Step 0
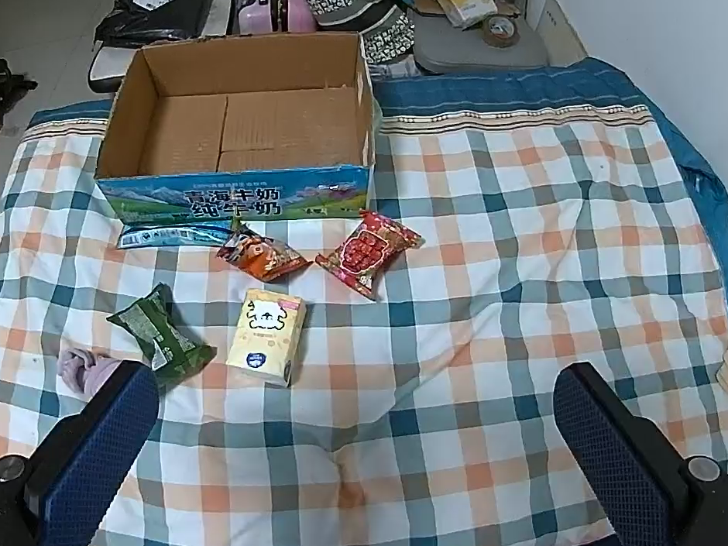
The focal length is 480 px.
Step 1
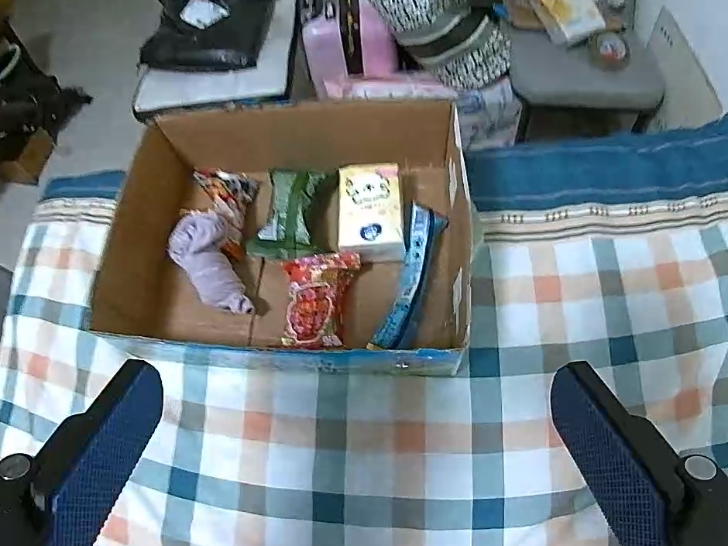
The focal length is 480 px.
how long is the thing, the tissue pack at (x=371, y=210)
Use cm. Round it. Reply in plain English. About 10 cm.
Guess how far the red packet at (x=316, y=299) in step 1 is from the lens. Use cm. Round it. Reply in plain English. It's 45 cm away.
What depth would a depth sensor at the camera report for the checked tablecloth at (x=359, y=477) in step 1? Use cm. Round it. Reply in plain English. Around 39 cm.
